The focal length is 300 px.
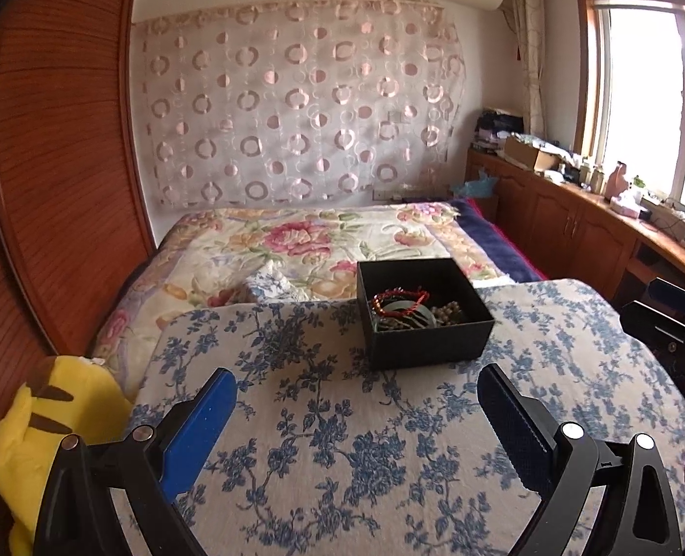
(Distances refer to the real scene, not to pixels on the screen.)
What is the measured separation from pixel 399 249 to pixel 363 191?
1177 millimetres

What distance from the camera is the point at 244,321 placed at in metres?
0.363

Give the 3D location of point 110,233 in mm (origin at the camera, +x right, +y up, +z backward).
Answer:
(-834, 163, -837)

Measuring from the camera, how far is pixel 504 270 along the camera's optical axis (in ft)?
3.269

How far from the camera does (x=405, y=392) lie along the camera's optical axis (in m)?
0.274

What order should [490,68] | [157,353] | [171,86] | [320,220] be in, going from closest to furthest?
[157,353] → [320,220] → [171,86] → [490,68]

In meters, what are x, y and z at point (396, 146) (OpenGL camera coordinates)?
(0.375, 0.946, -1.993)

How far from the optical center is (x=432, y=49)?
1605 millimetres

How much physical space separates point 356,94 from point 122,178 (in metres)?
1.539

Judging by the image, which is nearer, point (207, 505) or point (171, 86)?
point (207, 505)

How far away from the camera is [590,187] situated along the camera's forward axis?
127.4cm

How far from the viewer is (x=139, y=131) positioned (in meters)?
1.594

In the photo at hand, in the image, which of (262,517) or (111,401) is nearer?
(262,517)

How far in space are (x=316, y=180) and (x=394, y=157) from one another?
587 millimetres

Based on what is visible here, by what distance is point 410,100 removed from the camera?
181.0 cm

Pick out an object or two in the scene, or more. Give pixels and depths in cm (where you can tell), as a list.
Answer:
- black open box (424, 338): 27.5 cm
- floral quilt (309, 250): 111.4 cm
- yellow plush toy (50, 446)
- blue-flowered white cloth (339, 446): 22.9 cm
- wooden counter (603, 226): 100.1 cm
- red bead bracelet (400, 299)

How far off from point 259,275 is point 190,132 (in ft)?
4.908

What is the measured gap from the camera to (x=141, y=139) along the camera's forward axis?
1.630 meters
